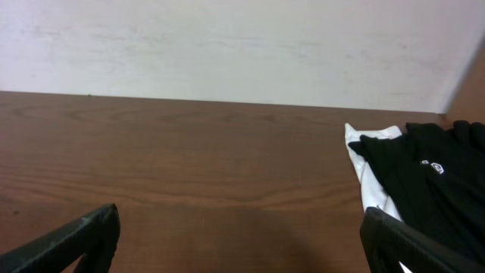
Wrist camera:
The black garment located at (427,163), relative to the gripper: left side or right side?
right

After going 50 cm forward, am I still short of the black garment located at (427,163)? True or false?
false

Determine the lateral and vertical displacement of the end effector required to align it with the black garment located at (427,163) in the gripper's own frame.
right by 27.9 cm and down by 11.9 cm

